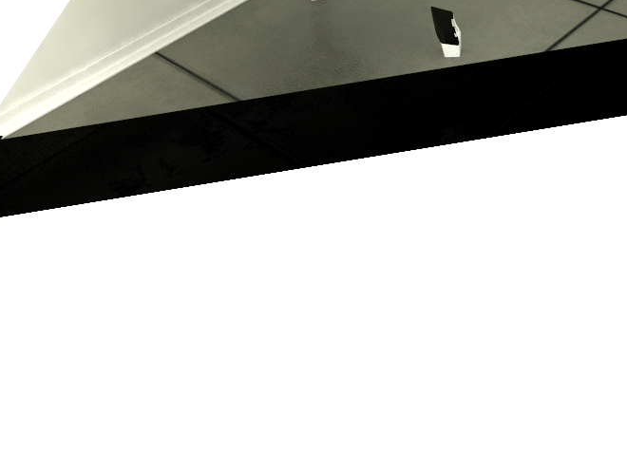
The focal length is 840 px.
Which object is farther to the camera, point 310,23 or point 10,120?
point 310,23

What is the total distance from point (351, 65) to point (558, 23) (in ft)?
1.30

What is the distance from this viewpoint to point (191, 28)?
1653mm

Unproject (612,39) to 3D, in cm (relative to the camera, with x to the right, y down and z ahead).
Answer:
(54, -35, 147)

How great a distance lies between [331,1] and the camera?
5.50 feet

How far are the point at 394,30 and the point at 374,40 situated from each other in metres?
0.05

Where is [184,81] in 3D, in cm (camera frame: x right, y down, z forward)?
(-24, -28, 153)

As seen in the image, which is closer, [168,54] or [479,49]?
[479,49]

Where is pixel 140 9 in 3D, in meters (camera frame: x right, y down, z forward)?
(-0.34, -0.43, 1.58)

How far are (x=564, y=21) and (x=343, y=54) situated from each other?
1.37 ft

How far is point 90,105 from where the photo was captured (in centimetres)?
151

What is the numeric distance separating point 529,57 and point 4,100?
3.27 feet

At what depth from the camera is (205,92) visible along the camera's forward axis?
1.50 m

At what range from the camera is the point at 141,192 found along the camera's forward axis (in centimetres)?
148

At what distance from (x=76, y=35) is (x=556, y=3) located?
91 centimetres

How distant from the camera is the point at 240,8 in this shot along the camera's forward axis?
170cm

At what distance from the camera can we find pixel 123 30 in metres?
1.58

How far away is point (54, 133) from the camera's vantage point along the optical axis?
158 cm

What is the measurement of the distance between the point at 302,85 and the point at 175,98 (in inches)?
9.1

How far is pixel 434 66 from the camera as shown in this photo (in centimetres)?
147

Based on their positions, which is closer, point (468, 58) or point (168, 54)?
point (468, 58)
